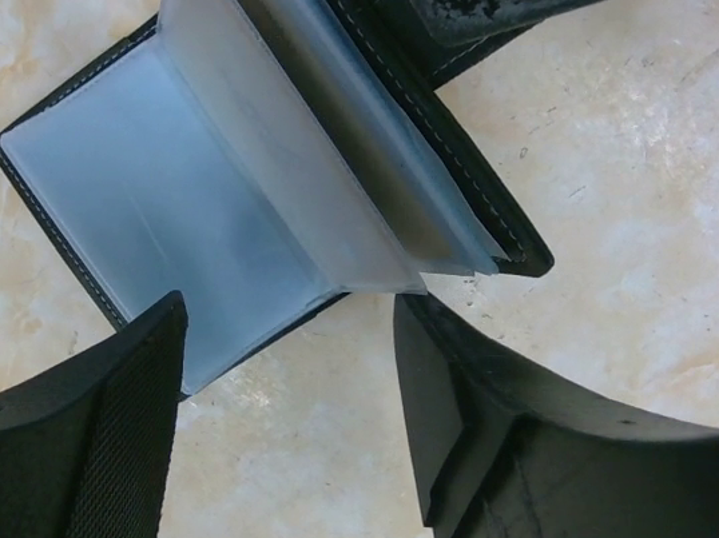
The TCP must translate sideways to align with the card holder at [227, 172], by 2 cm left.
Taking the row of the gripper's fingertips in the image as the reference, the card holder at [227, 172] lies above it.
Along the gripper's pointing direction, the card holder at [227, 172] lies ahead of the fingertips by 4 cm.
